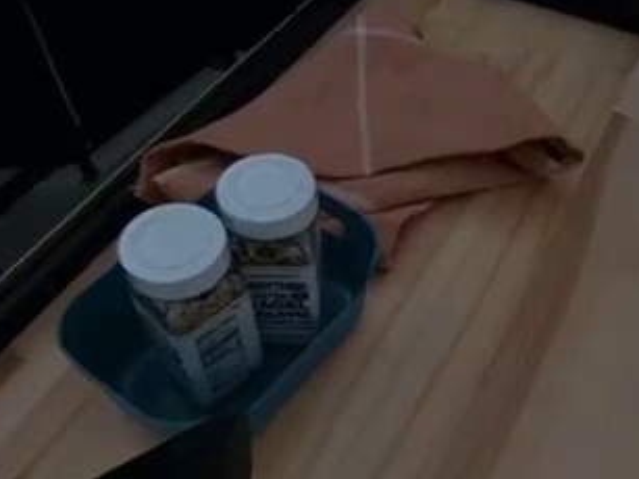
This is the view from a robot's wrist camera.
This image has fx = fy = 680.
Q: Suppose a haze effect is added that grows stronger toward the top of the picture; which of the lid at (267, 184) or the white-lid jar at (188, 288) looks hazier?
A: the lid
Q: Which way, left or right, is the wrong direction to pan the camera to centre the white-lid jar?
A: right
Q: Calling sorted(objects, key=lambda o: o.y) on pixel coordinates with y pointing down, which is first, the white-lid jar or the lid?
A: the lid
